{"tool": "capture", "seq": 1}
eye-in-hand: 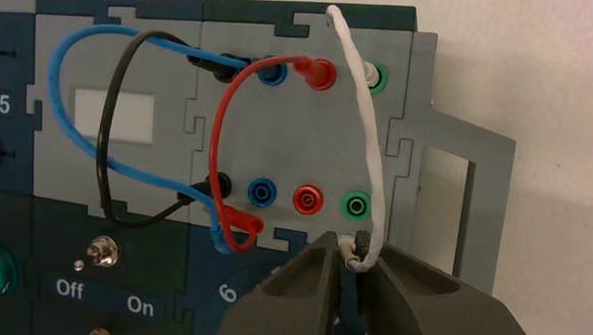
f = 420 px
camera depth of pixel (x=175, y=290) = 9 inches
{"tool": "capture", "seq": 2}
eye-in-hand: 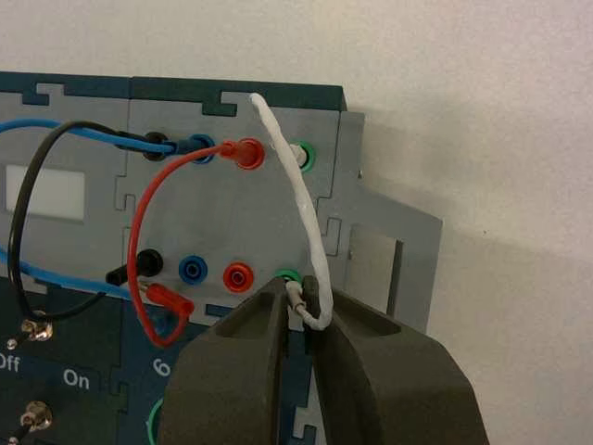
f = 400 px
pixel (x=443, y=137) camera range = 10 inches
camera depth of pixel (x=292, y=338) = 7 inches
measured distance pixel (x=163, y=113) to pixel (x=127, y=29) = 5 inches
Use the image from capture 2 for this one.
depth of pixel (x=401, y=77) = 10 inches
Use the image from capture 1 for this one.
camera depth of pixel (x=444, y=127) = 7 inches
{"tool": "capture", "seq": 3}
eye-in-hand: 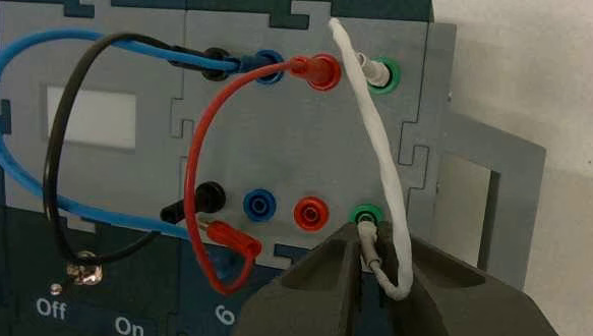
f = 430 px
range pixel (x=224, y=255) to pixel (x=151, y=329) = 2 inches
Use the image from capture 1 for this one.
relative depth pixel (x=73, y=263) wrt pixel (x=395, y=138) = 2 inches
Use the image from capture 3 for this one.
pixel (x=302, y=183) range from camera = 7 inches
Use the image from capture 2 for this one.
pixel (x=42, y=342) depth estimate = 8 inches
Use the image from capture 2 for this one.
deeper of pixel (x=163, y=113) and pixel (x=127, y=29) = pixel (x=127, y=29)
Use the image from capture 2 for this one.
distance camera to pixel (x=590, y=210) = 9 inches
